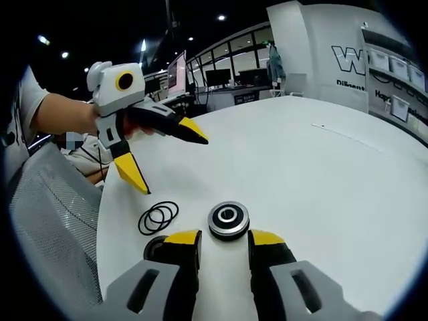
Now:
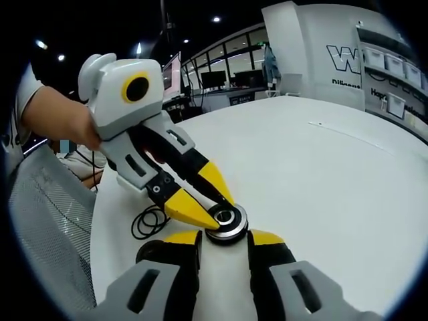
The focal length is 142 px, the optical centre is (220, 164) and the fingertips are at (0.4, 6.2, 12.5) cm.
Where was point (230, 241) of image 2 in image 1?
[232, 237]
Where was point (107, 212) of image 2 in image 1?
[114, 208]
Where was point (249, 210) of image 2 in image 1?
[250, 210]
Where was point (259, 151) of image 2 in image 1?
[261, 152]
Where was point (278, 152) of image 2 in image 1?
[280, 153]
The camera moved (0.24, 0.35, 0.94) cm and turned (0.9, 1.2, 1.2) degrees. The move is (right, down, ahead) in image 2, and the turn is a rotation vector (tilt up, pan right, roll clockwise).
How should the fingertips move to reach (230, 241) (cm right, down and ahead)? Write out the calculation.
In image 1: (232, 237)
Lens distortion: too large to triangulate
Estimated depth ≈ 11.4 cm
Right of the camera ≈ 0.9 cm
Down from the camera ≈ 6.9 cm
Offset = (right, down, depth) - fingertips = (0.9, 6.9, 11.4) - (0.4, 6.2, 12.5) = (0.5, 0.7, -1.1) cm
Between the fingers? yes
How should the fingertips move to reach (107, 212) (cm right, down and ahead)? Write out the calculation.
In image 1: (114, 208)
Lens distortion: too large to triangulate
Estimated depth ≈ 17.3 cm
Right of the camera ≈ -19.1 cm
Down from the camera ≈ 8.2 cm
Offset = (right, down, depth) - fingertips = (-19.1, 8.2, 17.3) - (0.4, 6.2, 12.5) = (-19.5, 2.0, 4.8) cm
Between the fingers? no
